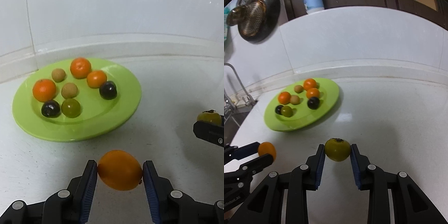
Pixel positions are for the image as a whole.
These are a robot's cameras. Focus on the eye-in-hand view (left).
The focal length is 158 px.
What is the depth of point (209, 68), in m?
0.402
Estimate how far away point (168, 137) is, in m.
0.219
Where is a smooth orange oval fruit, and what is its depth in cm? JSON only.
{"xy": [120, 170], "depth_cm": 11.5}
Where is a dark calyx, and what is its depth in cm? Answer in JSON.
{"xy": [209, 111], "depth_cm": 15.8}
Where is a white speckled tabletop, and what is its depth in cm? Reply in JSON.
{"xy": [172, 94], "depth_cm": 28.9}
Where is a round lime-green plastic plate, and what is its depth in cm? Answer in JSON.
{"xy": [126, 109], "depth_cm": 22.6}
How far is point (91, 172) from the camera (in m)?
0.103
